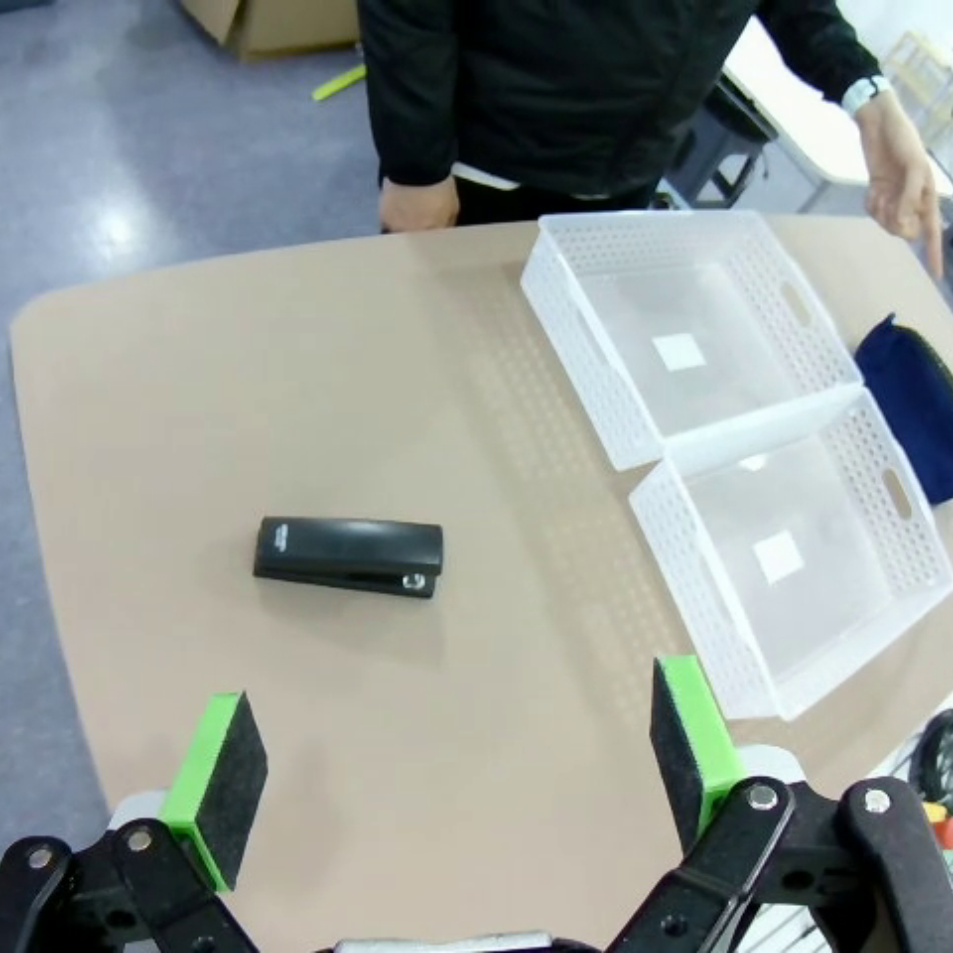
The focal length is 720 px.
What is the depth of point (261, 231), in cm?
172.6
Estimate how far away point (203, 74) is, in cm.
194.3
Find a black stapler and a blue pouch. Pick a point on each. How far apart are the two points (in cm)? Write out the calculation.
Black stapler: pixel (344, 554), depth ≈ 42.6 cm
Blue pouch: pixel (922, 402), depth ≈ 64.3 cm
Offset in the image plane ≈ 62.3 cm
Depth offset = 64.3 − 42.6 = 21.7 cm
Total distance = √(offset in the image plane² + depth offset²) = √(62.3² + 21.7²) = 66.0 cm
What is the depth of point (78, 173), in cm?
167.9
